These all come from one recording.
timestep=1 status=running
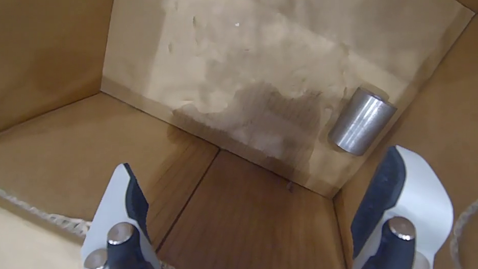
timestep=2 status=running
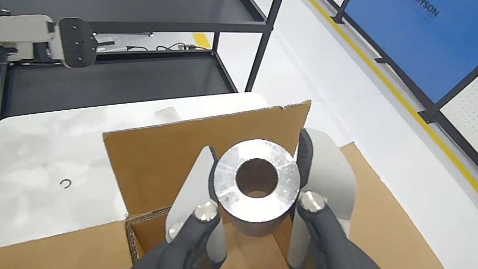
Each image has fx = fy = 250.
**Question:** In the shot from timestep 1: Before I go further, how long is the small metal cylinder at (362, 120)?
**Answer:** 6.3 cm

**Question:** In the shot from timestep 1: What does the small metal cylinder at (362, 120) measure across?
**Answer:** 4.0 cm

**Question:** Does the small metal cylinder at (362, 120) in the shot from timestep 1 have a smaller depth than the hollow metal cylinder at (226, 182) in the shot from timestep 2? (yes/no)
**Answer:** no

